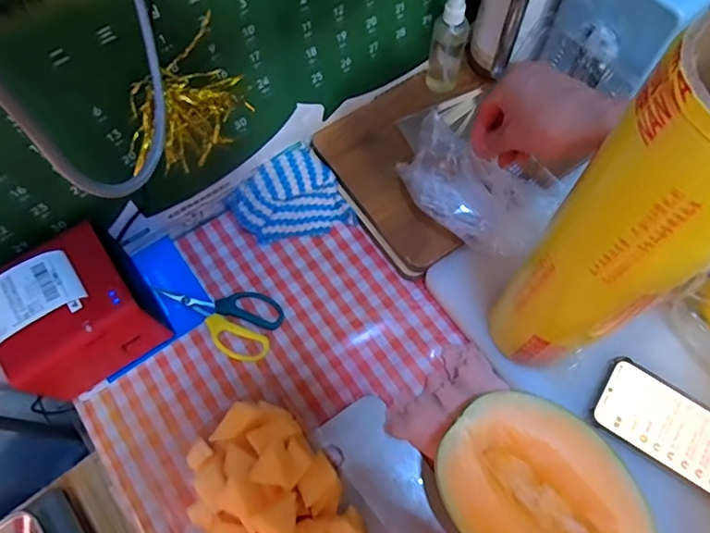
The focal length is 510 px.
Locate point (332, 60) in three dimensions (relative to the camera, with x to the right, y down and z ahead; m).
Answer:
(-0.025, -0.225, 0.563)

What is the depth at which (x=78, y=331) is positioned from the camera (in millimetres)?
444

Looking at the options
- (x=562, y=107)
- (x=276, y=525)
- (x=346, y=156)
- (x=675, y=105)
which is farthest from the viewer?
(x=346, y=156)

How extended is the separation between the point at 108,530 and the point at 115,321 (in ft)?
1.202

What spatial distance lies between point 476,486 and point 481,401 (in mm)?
72

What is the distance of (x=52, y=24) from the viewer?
0.367 metres

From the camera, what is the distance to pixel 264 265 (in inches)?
23.84

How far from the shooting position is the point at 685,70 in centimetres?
21.4

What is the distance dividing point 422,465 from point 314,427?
4.56 inches

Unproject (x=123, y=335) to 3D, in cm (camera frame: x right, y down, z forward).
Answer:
(-22.1, 6.6, 49.1)

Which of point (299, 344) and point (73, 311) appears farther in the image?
point (299, 344)

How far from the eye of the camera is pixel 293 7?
48.9 cm

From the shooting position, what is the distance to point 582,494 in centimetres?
45.3

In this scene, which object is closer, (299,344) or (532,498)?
(532,498)

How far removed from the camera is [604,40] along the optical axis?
0.509 metres

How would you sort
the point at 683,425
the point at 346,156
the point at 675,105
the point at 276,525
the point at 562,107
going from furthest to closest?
the point at 346,156, the point at 683,425, the point at 276,525, the point at 562,107, the point at 675,105

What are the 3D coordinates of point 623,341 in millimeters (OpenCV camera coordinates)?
(270, 76, 517)

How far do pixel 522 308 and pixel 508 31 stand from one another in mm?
310

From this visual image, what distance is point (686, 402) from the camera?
1.637ft

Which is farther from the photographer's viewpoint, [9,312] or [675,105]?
[9,312]

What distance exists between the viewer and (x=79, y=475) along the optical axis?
2.275 ft

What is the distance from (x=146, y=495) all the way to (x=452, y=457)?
0.992 ft

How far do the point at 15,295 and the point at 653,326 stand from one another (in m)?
0.610
